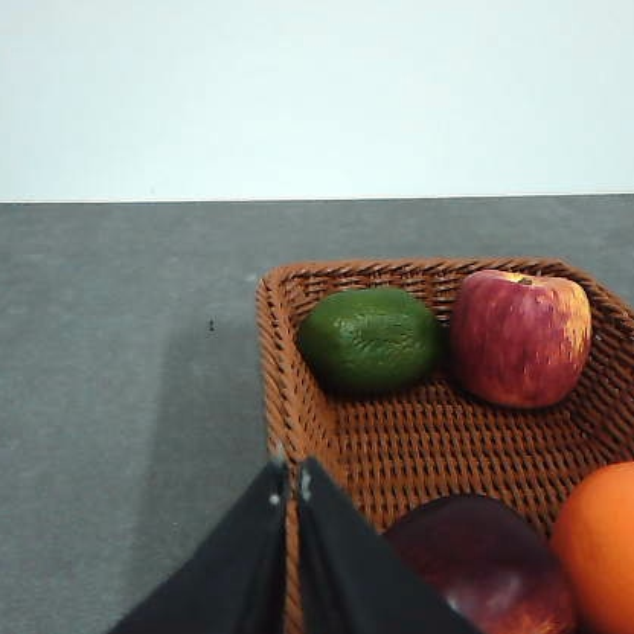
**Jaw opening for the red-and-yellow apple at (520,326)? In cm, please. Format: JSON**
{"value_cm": 6.8}

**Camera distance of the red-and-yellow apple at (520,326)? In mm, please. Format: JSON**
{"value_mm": 340}

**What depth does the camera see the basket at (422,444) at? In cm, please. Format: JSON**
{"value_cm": 34.7}

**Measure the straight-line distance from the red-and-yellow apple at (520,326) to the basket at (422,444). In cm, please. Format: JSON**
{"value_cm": 7.5}

